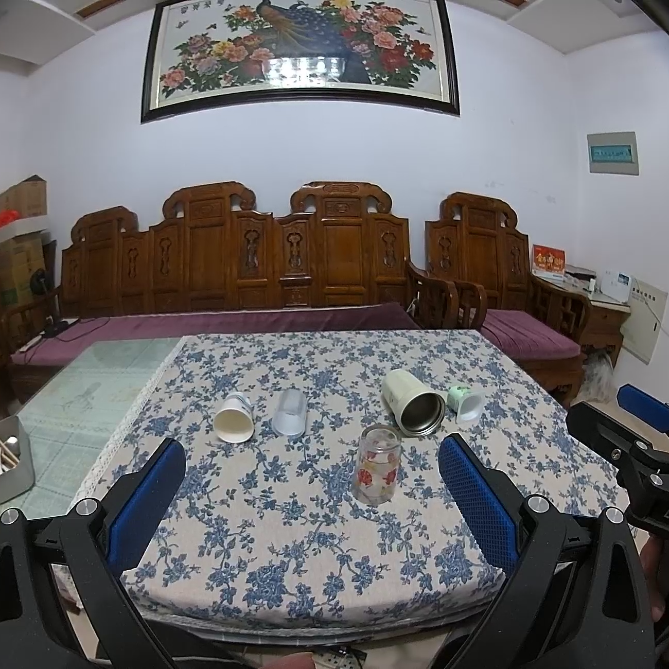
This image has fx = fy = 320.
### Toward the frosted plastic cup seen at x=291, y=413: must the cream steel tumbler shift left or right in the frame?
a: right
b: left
b

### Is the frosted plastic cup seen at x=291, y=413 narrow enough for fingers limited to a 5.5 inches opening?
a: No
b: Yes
b

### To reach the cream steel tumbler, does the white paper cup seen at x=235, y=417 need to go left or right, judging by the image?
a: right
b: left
a

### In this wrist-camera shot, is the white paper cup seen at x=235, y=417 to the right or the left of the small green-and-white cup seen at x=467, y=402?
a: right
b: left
b

